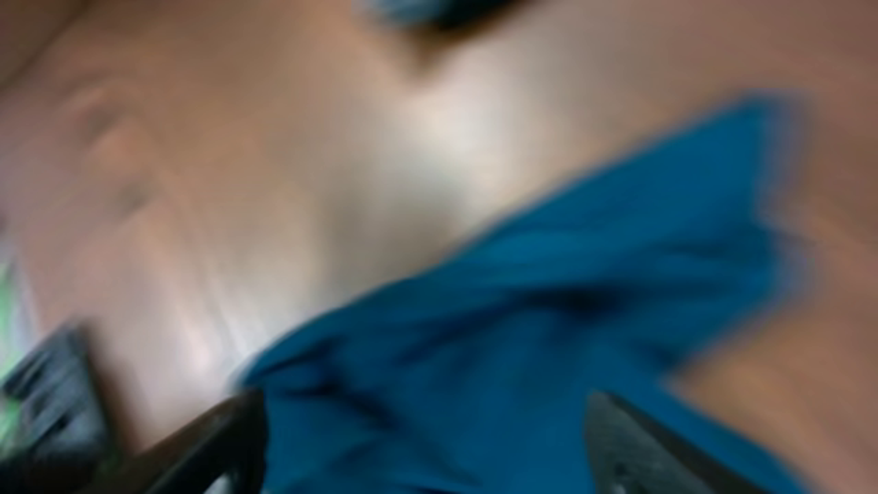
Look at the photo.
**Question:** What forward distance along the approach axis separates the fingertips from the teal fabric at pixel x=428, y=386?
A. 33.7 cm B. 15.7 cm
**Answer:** B

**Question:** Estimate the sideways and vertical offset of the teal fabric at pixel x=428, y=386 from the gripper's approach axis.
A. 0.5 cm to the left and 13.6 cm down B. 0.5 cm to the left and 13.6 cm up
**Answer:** A

